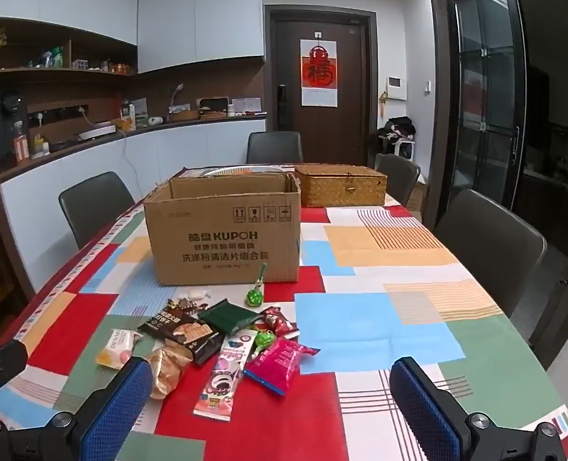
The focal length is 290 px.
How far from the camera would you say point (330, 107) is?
8.331 feet

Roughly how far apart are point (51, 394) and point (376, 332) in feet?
1.447

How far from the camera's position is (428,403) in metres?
0.070

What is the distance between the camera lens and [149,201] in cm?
39.0

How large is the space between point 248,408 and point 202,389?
5.7 cm

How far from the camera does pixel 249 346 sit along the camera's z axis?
31.8cm

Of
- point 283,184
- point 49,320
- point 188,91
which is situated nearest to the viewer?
point 49,320

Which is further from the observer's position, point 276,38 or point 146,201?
point 276,38

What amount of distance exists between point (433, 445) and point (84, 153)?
5.422 feet

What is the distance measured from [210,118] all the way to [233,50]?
0.597 m

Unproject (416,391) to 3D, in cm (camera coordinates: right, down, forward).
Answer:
(4.5, 5.2, 7.8)

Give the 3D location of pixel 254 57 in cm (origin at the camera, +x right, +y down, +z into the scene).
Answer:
(-20.9, -138.4, 197.6)

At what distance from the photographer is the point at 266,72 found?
2.228m

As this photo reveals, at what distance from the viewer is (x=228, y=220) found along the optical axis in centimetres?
40.6

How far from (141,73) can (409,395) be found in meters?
2.589

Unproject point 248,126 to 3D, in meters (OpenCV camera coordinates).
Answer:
(-0.269, -0.821, 2.151)

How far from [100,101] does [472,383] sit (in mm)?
2674

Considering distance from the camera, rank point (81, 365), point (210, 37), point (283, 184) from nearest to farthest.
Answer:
point (81, 365), point (283, 184), point (210, 37)

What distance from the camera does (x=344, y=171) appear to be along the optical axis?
0.839 m

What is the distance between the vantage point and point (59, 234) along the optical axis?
101.6cm

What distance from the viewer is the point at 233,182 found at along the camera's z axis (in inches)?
20.85

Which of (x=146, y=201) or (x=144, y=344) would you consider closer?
(x=144, y=344)
